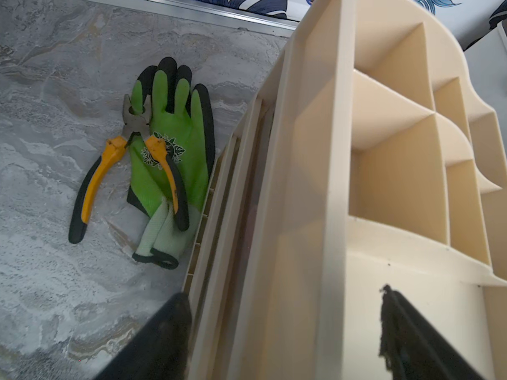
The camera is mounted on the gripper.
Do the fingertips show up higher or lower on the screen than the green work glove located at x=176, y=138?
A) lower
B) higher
A)
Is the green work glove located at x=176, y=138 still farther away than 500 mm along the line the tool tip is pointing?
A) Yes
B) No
B)
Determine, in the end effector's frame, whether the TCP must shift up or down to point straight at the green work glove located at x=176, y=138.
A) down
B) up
A)
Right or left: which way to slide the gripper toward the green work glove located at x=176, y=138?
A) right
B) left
B)
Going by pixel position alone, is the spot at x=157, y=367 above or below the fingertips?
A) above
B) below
B)
